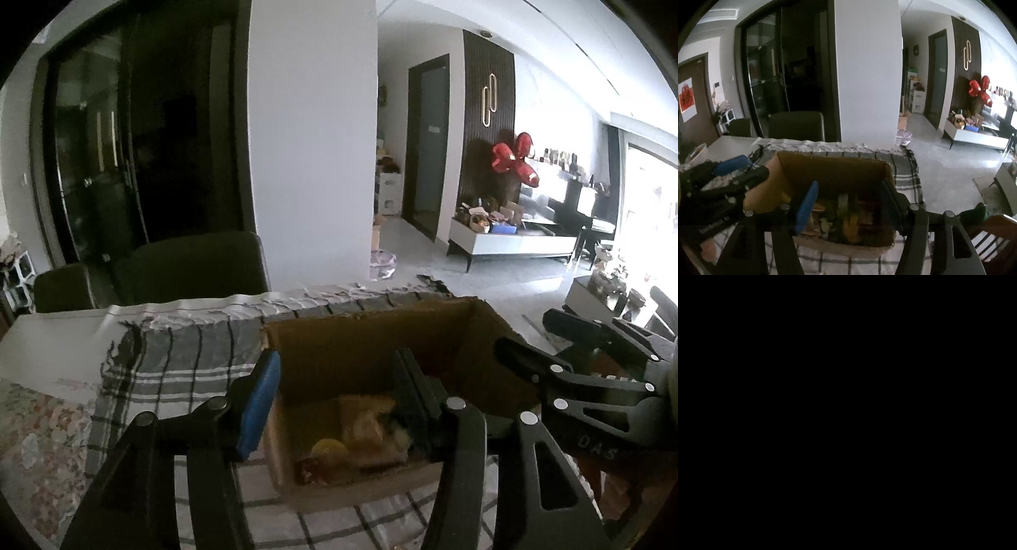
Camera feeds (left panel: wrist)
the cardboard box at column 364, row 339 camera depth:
0.255 metres.
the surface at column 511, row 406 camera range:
0.207 metres.
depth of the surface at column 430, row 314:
0.258 metres.
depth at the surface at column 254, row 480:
0.225 metres.
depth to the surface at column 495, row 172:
2.048 metres.
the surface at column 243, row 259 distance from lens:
0.564 metres.
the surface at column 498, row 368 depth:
0.233 metres.
